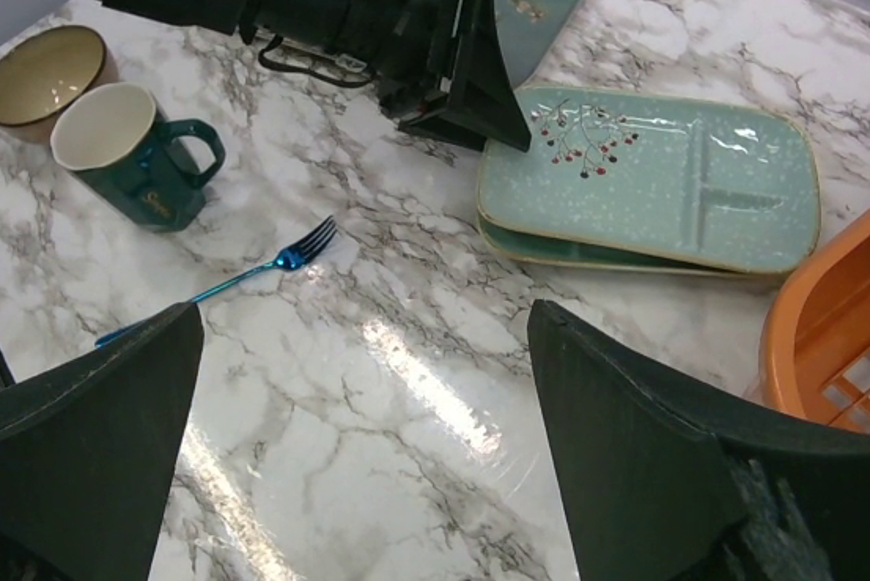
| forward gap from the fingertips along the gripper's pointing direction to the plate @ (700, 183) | 217 mm |
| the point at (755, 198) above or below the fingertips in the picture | above |
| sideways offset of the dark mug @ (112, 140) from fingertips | left 194 mm |
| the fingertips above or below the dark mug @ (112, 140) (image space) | below |
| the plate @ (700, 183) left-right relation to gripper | right |
